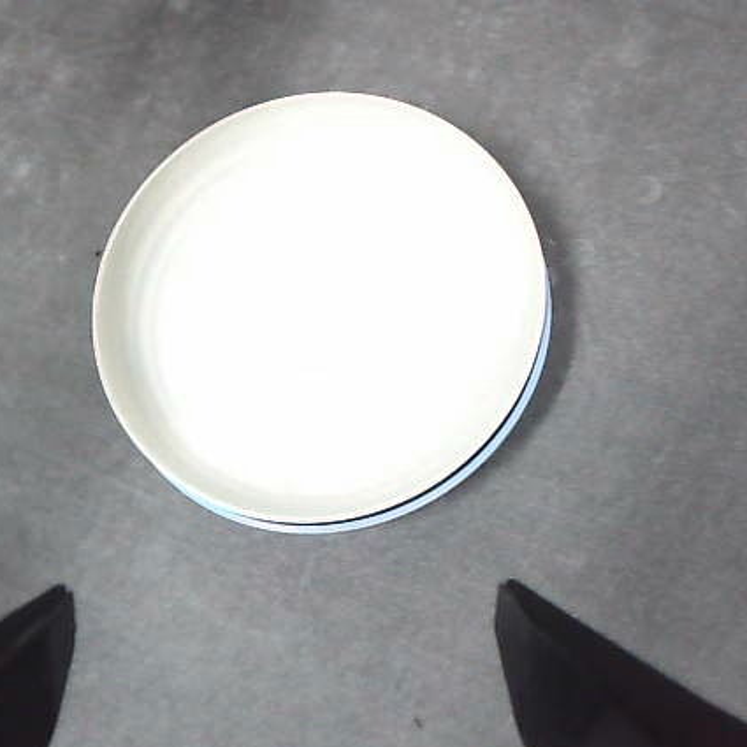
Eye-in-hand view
[request] What lateral offset separates the white plate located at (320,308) from the gripper's fingertips? In cm, please. Tell me briefly.
[reply] Probably 1.7 centimetres to the right.
[request] What's the approach distance from the fingertips to the white plate? In cm, please. Tell me briefly.
[reply] 27.5 centimetres along the approach axis.
